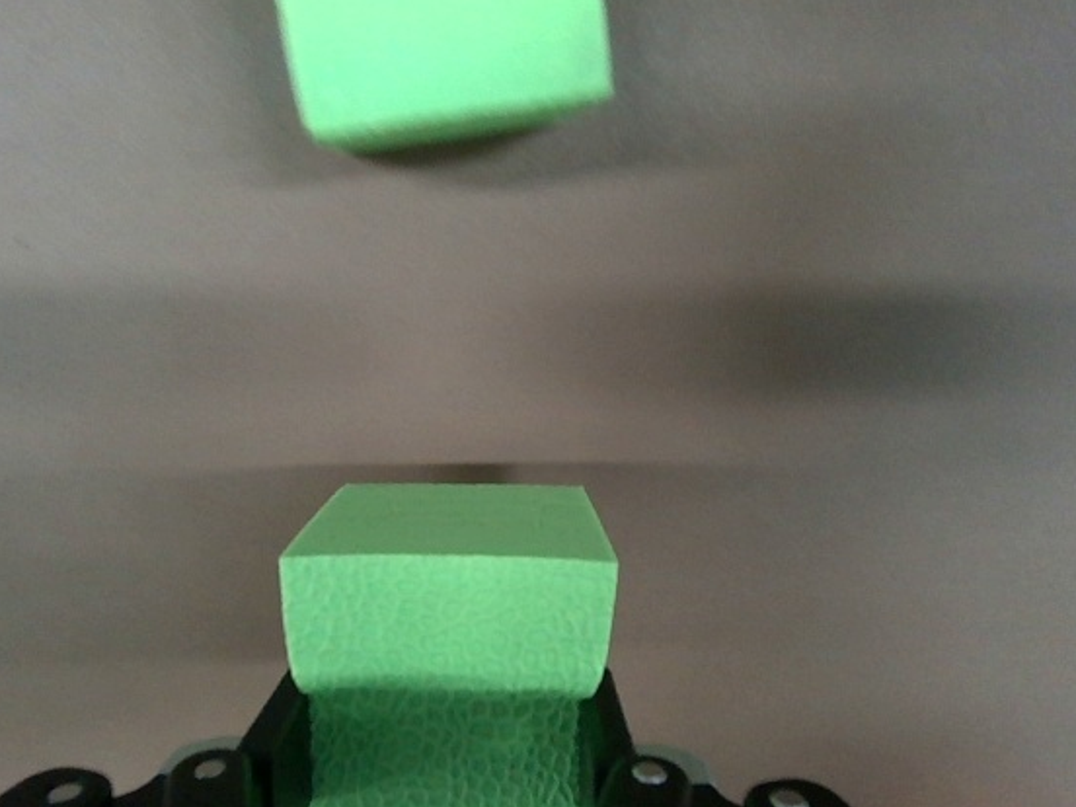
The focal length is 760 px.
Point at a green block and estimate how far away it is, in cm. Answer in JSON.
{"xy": [406, 53], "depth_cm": 14.0}
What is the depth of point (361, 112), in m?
0.142
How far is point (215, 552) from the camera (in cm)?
22.8
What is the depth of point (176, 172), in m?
0.197
